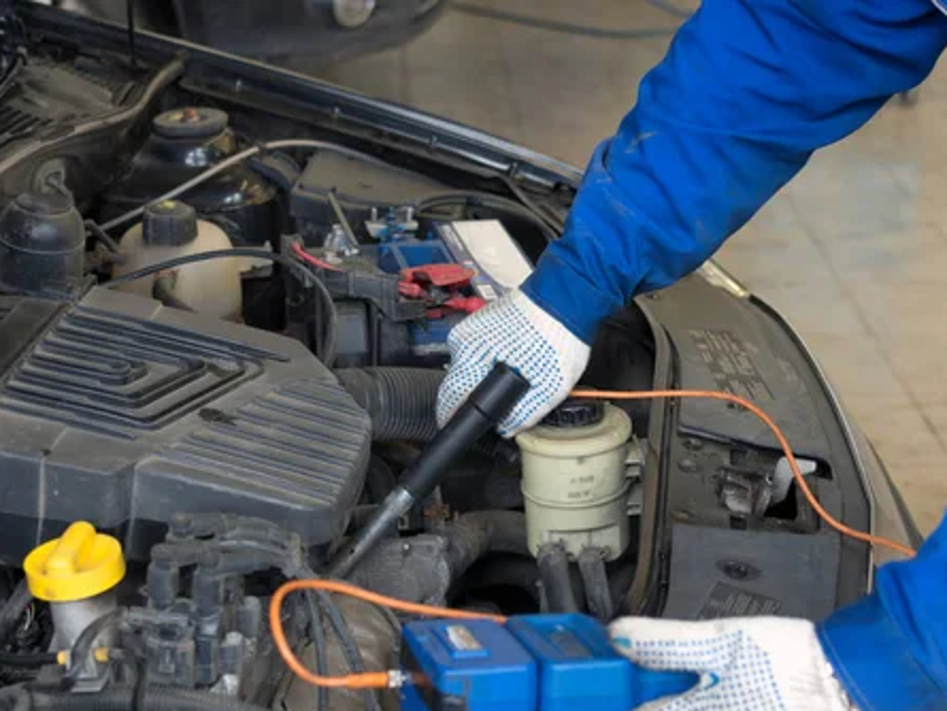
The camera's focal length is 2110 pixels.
Do you know how wide the ribbed rubber hose @ [396, 401] is? (in meters)
0.07
How far off is the white knit glove @ [739, 701] from the ribbed rubber hose @ [396, 401]? (in meters)
0.48
closer to camera: the white knit glove @ [739, 701] or the ribbed rubber hose @ [396, 401]?
white knit glove
